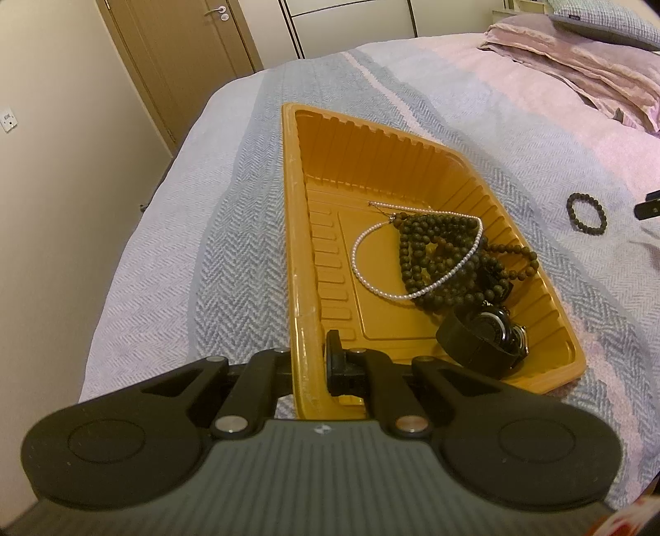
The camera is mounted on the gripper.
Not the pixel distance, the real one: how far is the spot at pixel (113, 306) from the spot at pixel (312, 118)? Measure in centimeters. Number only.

31.4

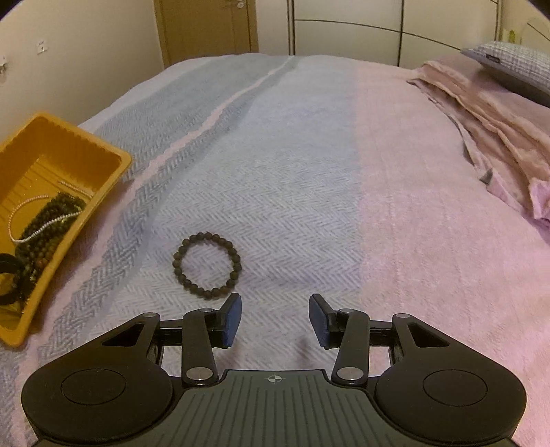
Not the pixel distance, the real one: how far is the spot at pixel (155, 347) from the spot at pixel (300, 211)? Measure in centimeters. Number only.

21.1

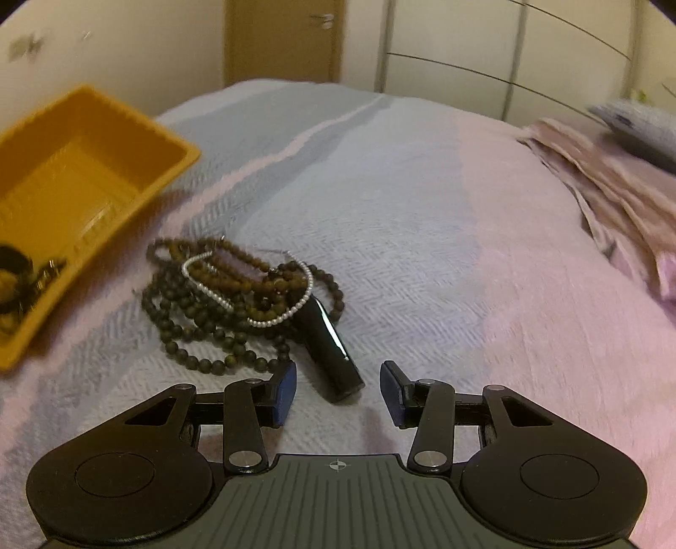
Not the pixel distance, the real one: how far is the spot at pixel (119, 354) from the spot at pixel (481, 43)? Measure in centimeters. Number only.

235.7

